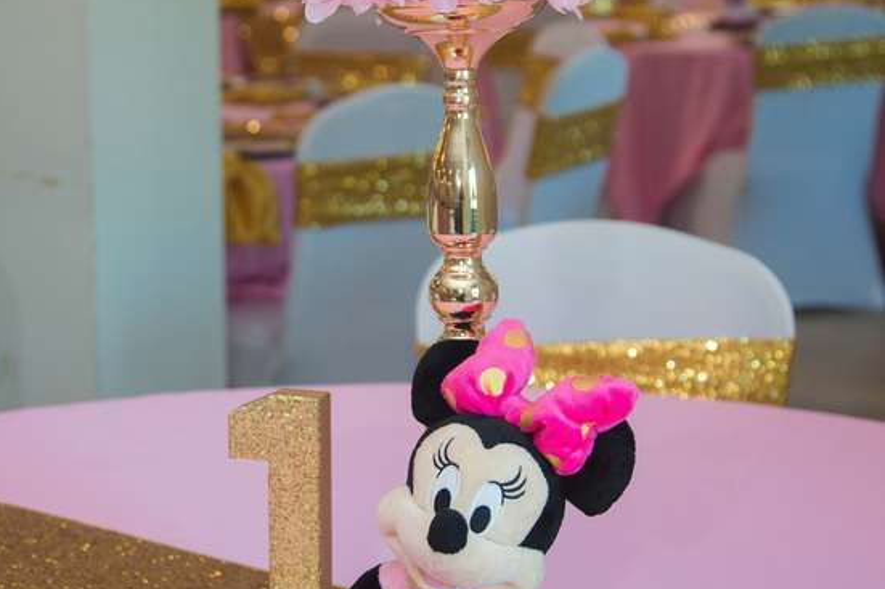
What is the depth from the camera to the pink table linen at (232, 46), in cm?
747.3
